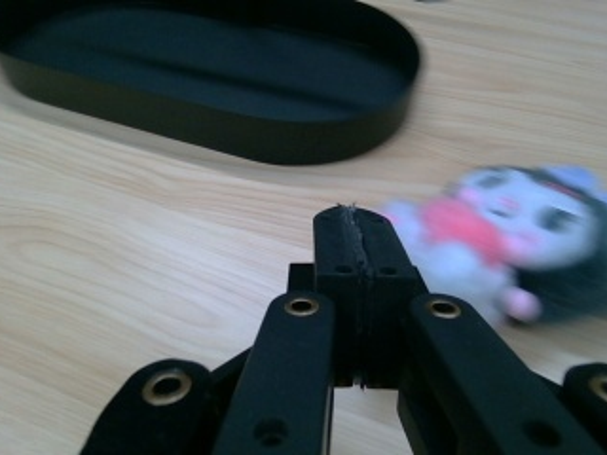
Prompt: How much farther off is the black oval tray located at (293,145) than the doll located at (541,236)?
Options: 32.0 cm | 15.3 cm | 7.3 cm
Response: 7.3 cm

Prompt: The spot at (376,334) is how far from the camera?
Options: 4.9 cm | 7.8 cm
Response: 7.8 cm

Prompt: Between the black oval tray located at (293,145) and the doll located at (541,236), how far is it?
Options: 6.9 cm | 12.4 cm
Response: 12.4 cm

